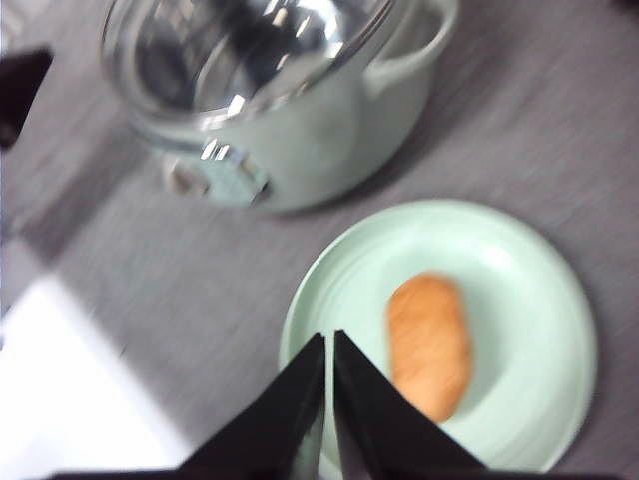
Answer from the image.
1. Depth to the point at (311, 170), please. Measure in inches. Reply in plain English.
The point at (311, 170) appears at a camera distance of 13.0 inches.
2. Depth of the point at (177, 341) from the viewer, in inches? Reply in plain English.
The picture puts the point at (177, 341) at a depth of 15.2 inches.
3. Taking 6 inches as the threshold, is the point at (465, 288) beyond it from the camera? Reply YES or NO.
YES.
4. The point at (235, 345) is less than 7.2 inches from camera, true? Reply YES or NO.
NO.
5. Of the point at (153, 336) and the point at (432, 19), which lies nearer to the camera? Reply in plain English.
Looking at the point at (153, 336) and the point at (432, 19), the camera sits closer to the point at (432, 19).
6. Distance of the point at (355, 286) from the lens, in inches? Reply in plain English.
The range from the camera to the point at (355, 286) is 13.8 inches.
